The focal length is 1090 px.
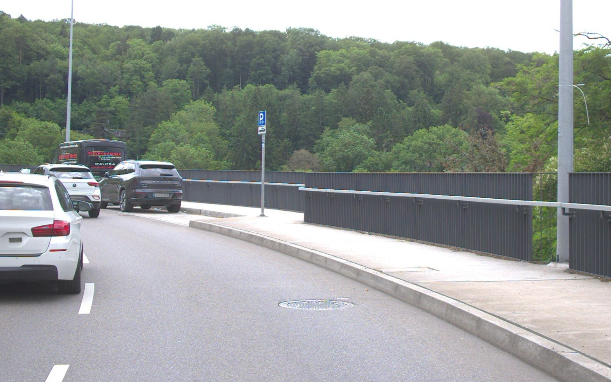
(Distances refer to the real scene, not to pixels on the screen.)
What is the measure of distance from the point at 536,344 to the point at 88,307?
17.9ft

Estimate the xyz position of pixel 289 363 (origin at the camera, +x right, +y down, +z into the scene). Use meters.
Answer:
(-0.11, 1.40, 8.75)

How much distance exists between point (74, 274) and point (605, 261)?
21.2ft

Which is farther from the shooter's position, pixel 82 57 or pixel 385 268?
pixel 82 57

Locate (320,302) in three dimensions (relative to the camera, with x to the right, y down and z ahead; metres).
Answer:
(0.19, 1.34, 12.69)

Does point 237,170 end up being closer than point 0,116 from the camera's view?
Yes

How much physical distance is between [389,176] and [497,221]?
19.1ft

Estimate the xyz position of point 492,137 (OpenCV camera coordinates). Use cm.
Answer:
(453, -119, 2616)

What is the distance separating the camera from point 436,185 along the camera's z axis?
20.3 m

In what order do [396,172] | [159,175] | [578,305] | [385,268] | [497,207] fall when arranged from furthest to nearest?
[159,175] > [396,172] > [497,207] > [385,268] > [578,305]

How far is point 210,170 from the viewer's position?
1726 inches

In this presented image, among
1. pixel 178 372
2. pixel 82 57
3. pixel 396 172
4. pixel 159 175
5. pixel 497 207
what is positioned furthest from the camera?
pixel 82 57

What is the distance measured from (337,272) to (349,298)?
10.6 feet

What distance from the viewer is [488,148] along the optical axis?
25321 mm

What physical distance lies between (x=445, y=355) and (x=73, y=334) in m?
3.49

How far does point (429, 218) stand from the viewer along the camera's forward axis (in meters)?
20.8

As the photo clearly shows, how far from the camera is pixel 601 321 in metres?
9.81

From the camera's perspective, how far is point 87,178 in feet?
103

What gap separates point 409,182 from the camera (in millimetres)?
21710

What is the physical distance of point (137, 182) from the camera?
3614 cm

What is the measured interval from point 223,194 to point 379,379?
34.6 meters

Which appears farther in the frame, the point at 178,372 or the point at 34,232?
the point at 34,232

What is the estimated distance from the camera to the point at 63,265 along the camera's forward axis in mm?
11638
